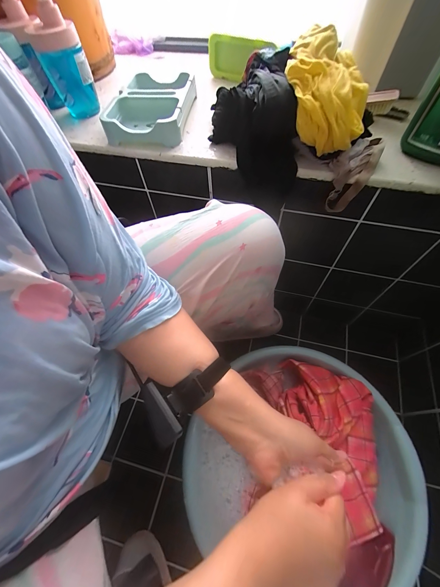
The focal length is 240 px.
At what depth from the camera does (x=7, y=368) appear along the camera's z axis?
149mm

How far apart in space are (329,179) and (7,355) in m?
0.463

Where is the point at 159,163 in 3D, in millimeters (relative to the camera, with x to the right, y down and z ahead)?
(-116, -250, 461)

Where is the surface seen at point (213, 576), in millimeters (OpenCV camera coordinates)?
(-6, 244, 208)

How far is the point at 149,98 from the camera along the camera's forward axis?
474 millimetres

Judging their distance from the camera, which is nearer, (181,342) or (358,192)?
(181,342)

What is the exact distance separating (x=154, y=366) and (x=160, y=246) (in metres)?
0.159

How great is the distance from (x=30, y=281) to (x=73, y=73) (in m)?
0.545

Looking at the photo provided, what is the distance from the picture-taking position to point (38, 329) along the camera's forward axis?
0.534 feet

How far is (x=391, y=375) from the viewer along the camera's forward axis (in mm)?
729

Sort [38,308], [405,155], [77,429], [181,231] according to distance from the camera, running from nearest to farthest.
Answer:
[38,308], [77,429], [181,231], [405,155]

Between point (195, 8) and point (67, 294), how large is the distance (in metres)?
0.793

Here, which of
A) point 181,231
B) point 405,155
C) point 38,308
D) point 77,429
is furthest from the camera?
point 405,155

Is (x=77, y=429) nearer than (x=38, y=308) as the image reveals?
No

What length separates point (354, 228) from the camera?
476 millimetres

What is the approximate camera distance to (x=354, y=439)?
0.490 meters

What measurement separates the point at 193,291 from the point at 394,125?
1.675 ft

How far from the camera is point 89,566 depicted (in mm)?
271

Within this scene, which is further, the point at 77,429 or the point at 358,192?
the point at 358,192

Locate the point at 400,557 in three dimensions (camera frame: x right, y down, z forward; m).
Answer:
(0.307, 0.448, 0.409)

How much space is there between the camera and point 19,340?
153 millimetres

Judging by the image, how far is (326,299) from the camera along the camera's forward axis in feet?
2.323

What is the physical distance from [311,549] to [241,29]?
860 mm
